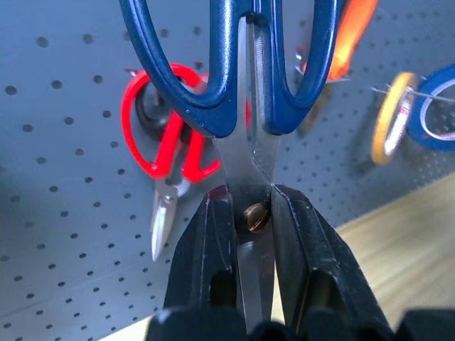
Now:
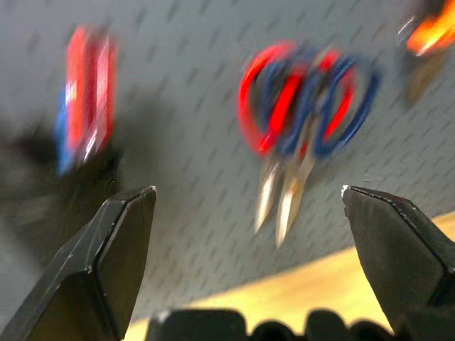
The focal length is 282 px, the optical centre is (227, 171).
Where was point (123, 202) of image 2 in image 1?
on the gripper
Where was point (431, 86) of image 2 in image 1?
[320, 117]
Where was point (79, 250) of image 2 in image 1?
on the gripper
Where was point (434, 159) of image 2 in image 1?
[322, 183]
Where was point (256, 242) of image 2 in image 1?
[147, 271]
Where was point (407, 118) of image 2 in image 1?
[299, 145]
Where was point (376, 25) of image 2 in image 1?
hidden
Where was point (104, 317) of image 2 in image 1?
on the gripper
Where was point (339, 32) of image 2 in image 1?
hidden
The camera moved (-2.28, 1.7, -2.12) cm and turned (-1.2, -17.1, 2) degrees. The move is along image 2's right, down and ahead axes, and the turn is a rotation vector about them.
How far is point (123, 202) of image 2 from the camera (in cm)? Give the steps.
In image 1: it moves with the camera, so can't triangulate
Depth by eye ≈ 8.0 cm
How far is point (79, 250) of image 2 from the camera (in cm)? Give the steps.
In image 1: it moves with the camera, so can't triangulate
Depth by eye ≈ 6.5 cm
